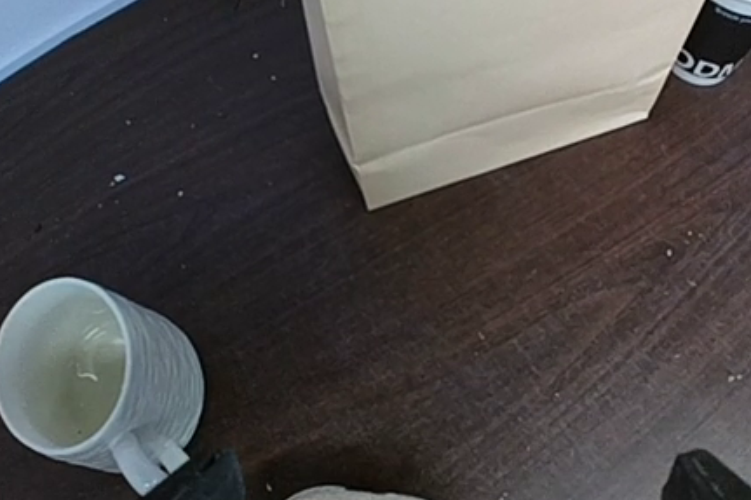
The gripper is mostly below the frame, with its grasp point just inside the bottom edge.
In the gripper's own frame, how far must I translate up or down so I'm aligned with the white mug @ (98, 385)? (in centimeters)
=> Down by 14.8 cm
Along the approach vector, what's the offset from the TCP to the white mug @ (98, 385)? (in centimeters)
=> 15.7 cm
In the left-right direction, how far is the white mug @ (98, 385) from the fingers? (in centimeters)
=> Left by 21.7 cm
